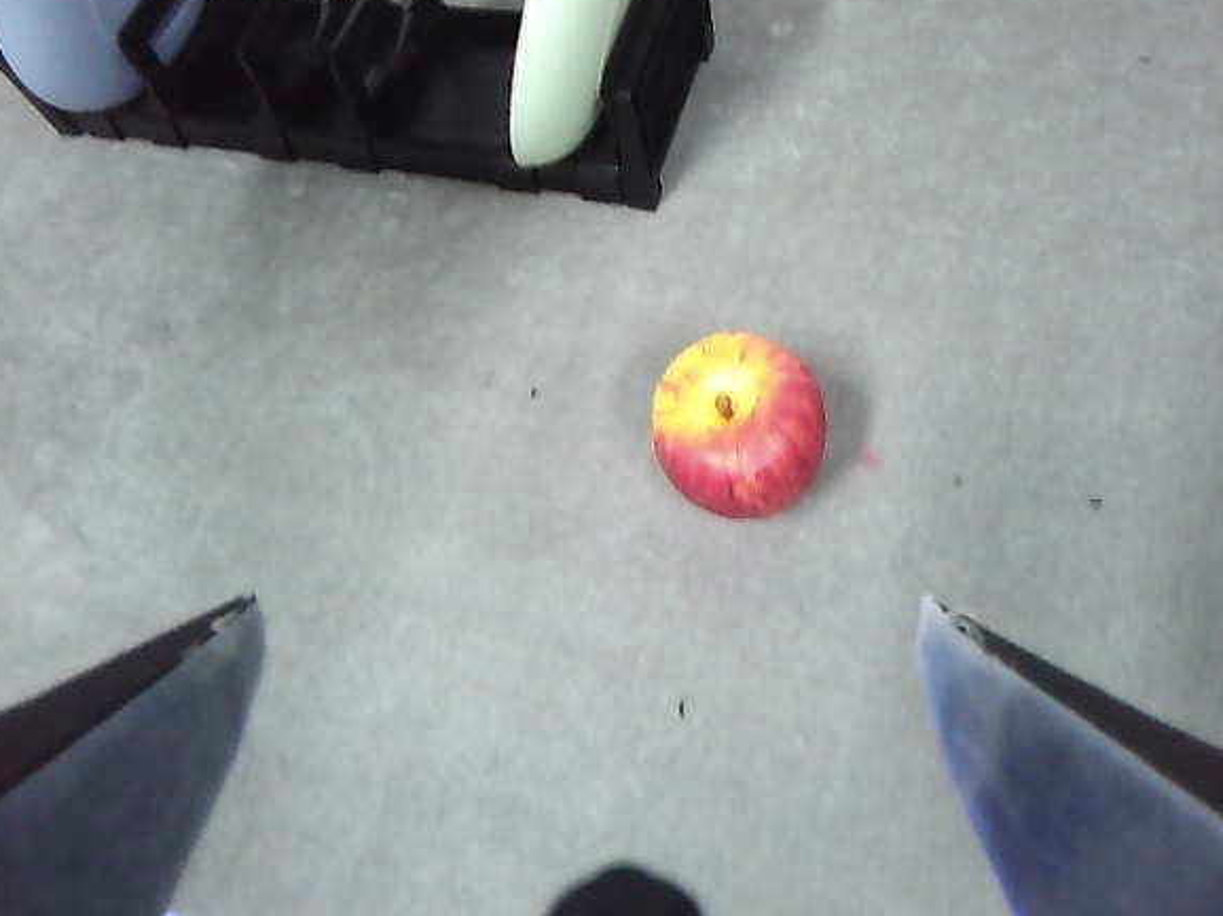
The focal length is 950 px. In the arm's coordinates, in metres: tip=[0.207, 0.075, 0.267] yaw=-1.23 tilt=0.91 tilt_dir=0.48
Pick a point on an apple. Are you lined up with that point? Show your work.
Apple: pixel (739, 415)
Where the gripper would land if lowered vertically: (726, 852)
Offset right in the picture ~ 0.017 m
Offset up in the picture ~ 0.148 m
Picture right, in the arm's axes = (cos(yaw), sin(yaw)) = (cos(-1.23), sin(-1.23)) = (0.334, -0.942)
Picture up, in the arm's axes = (-sin(yaw), cos(yaw)) = (0.942, 0.334)
Move = offset right * picture right + offset up * picture up = 0.017 * (0.334, -0.942) + 0.148 * (0.942, 0.334) = (0.145, 0.033) m
Target = tip + move = (0.207, 0.075) + (0.145, 0.033) = (0.352, 0.108) m
Length of the move = sqrt(0.145**2 + 0.033**2) = 0.149 m
Lined up (within 0.02 m)? 0.149 >= 0.02, so no
